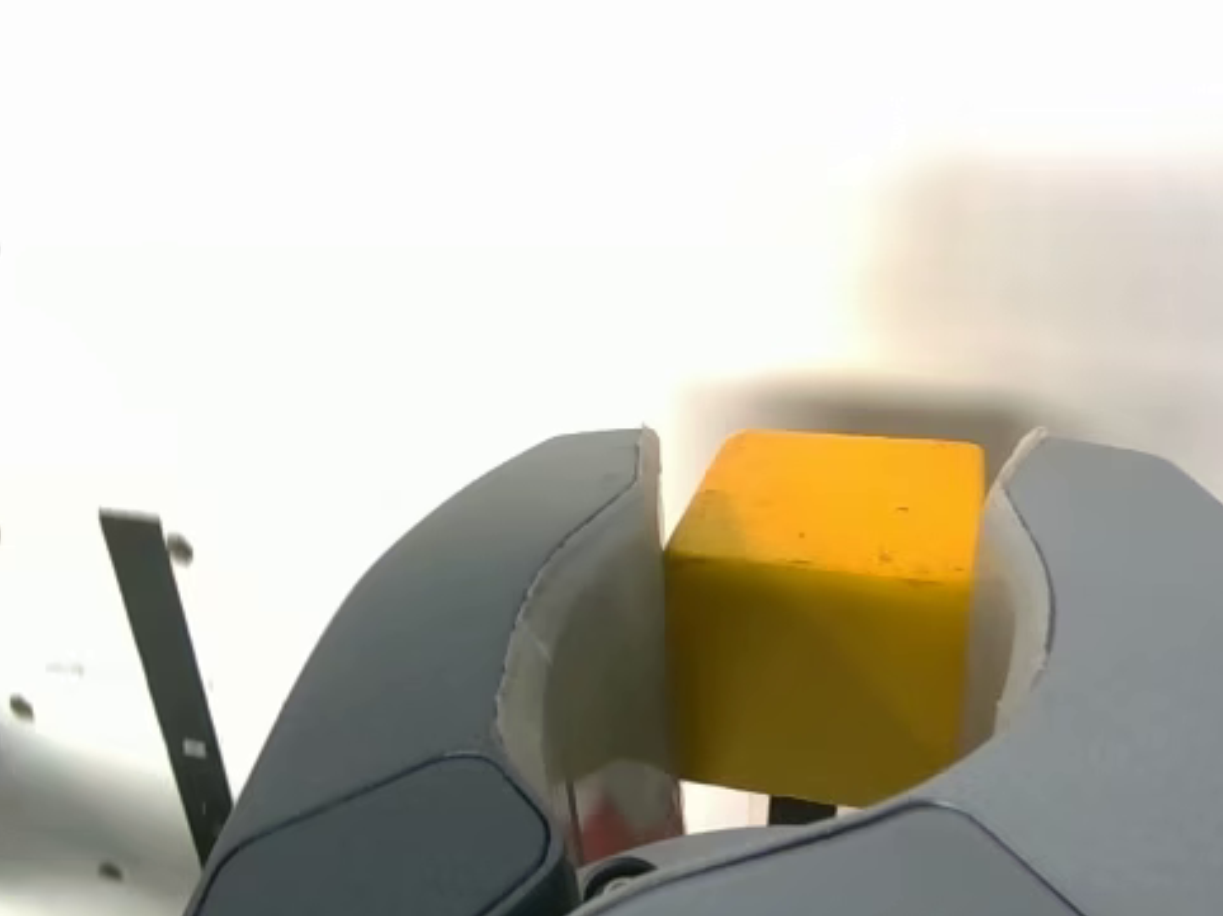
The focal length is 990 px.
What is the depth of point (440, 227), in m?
0.22
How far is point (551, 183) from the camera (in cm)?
20.6
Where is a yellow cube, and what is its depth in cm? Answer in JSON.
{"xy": [825, 607], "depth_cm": 12.1}
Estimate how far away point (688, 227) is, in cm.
20.4
